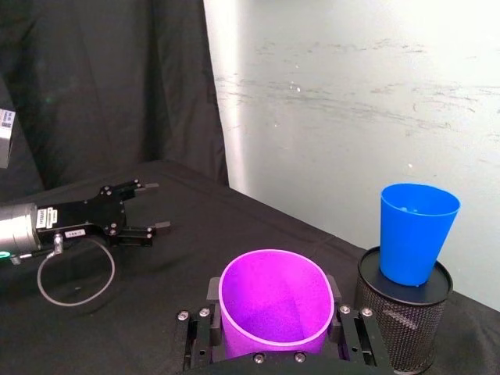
From one end to the other, the blue cup at column 420, row 219 is roughly 94mm.
